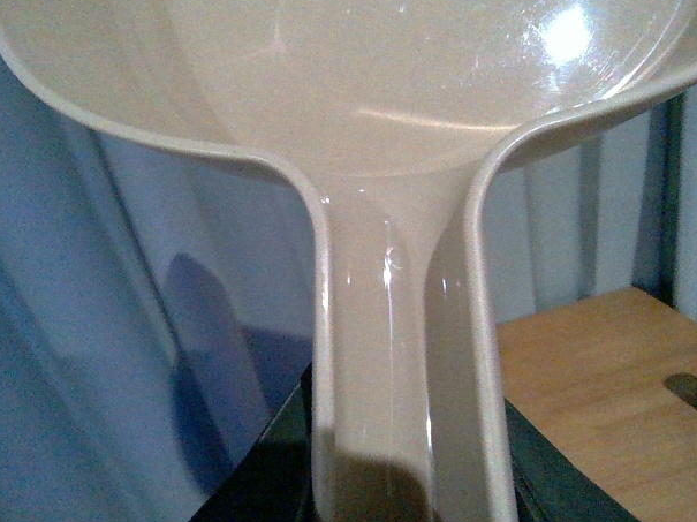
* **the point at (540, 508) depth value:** 61 millimeters
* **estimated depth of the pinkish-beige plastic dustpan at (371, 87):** 158 millimeters
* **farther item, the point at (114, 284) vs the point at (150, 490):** the point at (150, 490)
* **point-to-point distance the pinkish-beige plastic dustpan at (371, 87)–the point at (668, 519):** 441 millimeters
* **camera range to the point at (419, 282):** 90 millimeters
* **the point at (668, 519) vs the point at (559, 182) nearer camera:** the point at (668, 519)
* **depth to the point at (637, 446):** 443 millimeters
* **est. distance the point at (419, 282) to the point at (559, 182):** 566 millimeters
